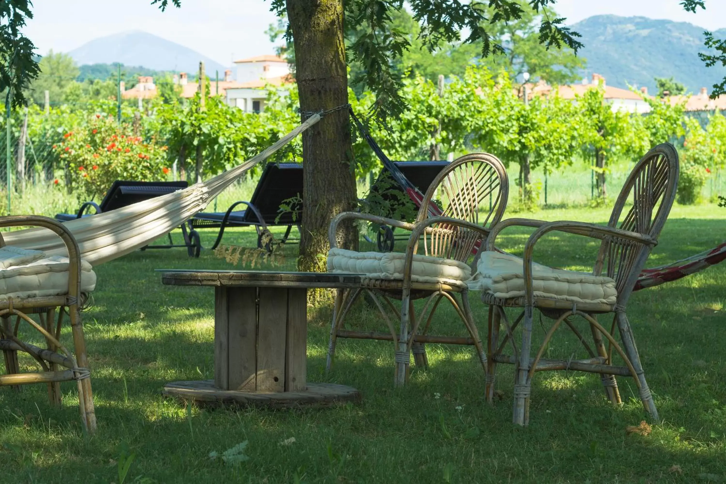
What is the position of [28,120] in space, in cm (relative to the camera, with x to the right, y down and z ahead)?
(-562, -204, 2626)

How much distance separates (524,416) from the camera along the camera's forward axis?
5.07m

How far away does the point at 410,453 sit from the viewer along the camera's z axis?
14.7 ft

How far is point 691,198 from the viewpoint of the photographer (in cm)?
3314

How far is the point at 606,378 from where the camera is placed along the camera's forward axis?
5.64 m

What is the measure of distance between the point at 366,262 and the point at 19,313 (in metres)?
1.91

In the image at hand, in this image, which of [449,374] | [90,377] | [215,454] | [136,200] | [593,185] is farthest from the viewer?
[593,185]

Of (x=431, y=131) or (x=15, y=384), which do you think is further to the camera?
(x=431, y=131)

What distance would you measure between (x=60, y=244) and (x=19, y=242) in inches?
13.5

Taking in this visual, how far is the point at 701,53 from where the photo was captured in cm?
1136

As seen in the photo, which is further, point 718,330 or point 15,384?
point 718,330

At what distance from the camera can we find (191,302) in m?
10.1

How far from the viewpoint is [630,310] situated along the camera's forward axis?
376 inches

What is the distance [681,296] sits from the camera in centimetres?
1047

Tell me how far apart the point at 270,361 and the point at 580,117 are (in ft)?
85.8

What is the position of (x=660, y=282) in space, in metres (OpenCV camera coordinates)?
(1.11, 0.15, 5.84)

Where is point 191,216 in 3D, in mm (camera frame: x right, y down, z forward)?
(-810, -119, 7378)

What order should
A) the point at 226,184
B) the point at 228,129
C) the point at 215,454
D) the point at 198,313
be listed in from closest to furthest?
the point at 215,454
the point at 226,184
the point at 198,313
the point at 228,129

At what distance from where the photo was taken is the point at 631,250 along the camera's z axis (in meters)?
5.54

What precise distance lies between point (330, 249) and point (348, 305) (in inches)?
11.1

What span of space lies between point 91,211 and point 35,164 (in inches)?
65.5

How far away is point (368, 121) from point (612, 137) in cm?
2326

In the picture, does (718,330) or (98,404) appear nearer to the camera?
(98,404)
